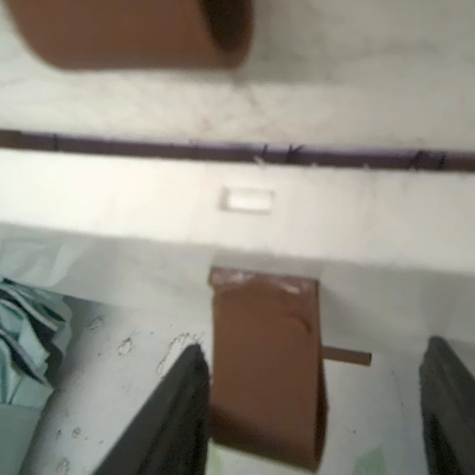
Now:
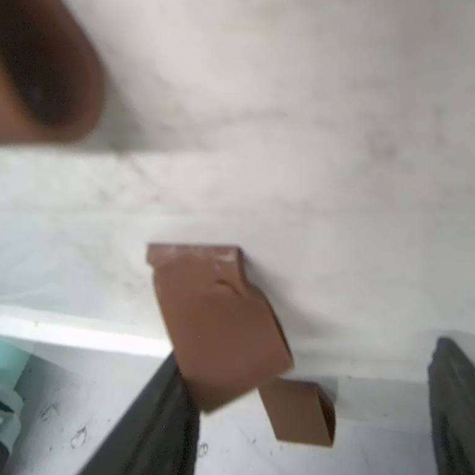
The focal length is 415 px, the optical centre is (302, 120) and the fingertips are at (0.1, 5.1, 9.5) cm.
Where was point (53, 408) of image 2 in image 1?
[98, 319]
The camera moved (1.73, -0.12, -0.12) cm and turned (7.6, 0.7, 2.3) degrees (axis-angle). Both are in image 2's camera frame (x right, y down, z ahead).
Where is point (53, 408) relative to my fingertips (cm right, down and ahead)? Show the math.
In image 1: (98, 319)
Lens distortion: small
Without the rotation = (98, 319) rotated by (-7.6, -0.7, -2.3) degrees = (85, 403)
Parallax in x = 85 - 53 = 32 px
Pixels from centre = 85 - 302 = -217 px
Depth = (focal length · move right - pixels from centre · move ahead) / parallax = (415 · 1.73 - (-217) · (-0.12)) / 32 = (717.95 - 26.04) / 32 = 691.91 / 32 = 21.6 cm
Right of the camera ≈ -13.1 cm
Down from the camera ≈ 14.0 cm
From the fingertips = (right, down, depth) - fingertips = (-13.1, 14.0, 21.6) - (0.1, 5.1, 9.5) = (-13.2, 8.9, 12.1) cm
If I closed now, would that point be between the fingertips? no
